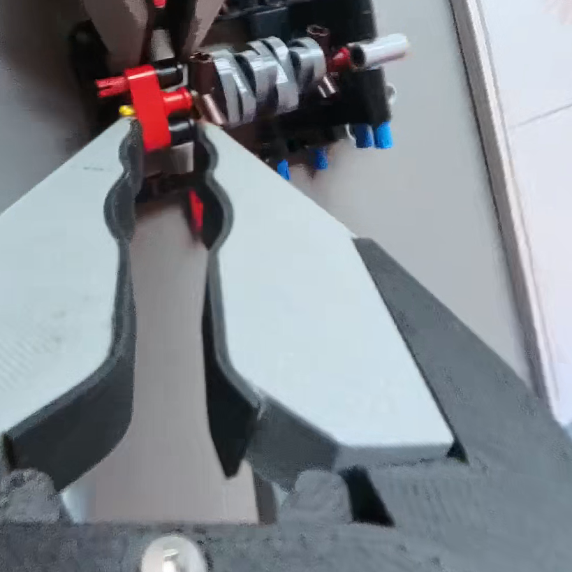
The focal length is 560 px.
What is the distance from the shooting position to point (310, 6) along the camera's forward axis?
0.544 ft

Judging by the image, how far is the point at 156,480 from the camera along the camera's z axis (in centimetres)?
19.3

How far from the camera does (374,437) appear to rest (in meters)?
0.073

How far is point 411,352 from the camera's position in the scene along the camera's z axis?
83 mm

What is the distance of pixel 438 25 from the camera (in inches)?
8.77

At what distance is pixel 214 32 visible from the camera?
16.7cm

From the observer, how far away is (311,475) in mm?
67

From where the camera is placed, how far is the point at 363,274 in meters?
0.094

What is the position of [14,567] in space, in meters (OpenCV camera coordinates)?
(-0.025, 0.025, 0.051)

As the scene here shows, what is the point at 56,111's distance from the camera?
0.152 m
